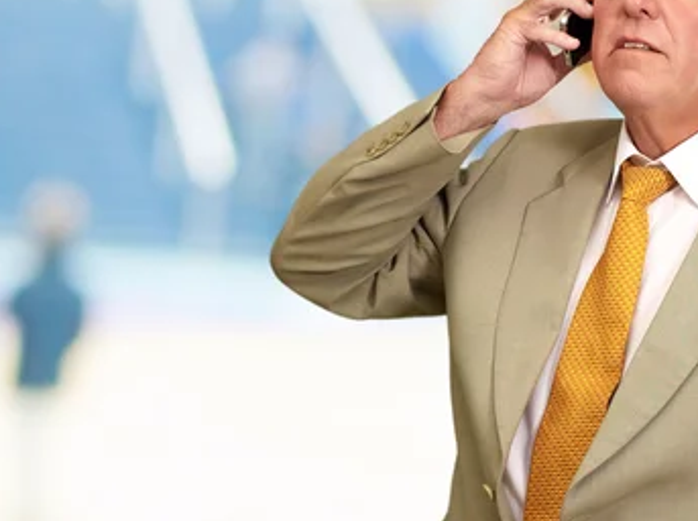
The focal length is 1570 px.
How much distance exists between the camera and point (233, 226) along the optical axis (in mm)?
5591

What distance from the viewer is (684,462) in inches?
62.8

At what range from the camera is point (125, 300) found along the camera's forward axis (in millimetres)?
5367

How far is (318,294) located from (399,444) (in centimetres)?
369

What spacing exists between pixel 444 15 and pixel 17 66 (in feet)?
4.87

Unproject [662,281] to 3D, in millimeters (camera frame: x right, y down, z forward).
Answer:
(342, 23, 1698)

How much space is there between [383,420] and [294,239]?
374cm

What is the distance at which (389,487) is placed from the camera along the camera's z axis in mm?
5460

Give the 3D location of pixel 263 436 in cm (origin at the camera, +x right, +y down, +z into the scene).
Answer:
(-29, 61, 542)

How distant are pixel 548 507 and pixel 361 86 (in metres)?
4.04

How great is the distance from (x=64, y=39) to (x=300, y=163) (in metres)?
0.94

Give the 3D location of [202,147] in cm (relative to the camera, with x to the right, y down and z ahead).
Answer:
(-52, -40, 556)

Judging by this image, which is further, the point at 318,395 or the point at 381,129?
the point at 318,395

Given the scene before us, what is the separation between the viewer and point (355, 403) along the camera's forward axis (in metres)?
5.55

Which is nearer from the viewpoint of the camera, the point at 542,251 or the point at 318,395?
the point at 542,251

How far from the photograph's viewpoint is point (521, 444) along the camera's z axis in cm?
172

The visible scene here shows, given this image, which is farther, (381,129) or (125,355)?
(125,355)

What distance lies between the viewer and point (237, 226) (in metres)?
5.59

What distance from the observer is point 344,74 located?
221 inches

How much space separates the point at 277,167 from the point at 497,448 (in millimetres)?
3986

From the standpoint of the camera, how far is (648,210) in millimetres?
1738
